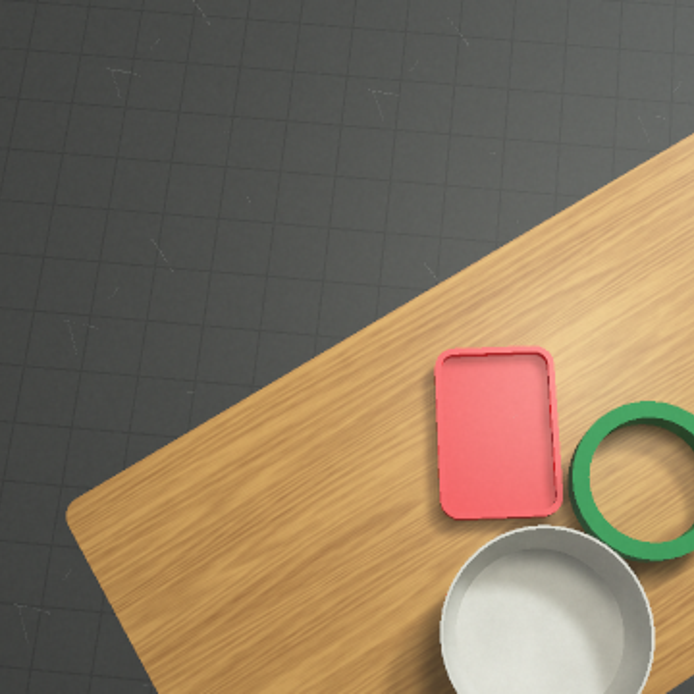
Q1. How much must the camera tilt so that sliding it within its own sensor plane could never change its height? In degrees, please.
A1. 15 deg

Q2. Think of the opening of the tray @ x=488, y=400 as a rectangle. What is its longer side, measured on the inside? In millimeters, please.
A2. 100 millimetres

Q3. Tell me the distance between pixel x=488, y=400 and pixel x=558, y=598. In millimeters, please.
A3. 129 millimetres

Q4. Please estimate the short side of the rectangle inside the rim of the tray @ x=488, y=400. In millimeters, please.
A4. 68 millimetres

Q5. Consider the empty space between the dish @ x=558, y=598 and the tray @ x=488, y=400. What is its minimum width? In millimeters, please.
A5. 15 millimetres

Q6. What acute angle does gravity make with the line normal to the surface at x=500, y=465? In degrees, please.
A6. 0 deg

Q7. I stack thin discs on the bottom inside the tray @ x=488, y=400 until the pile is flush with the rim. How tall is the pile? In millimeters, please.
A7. 8 millimetres

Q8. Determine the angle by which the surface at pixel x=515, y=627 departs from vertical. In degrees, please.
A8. 90 deg

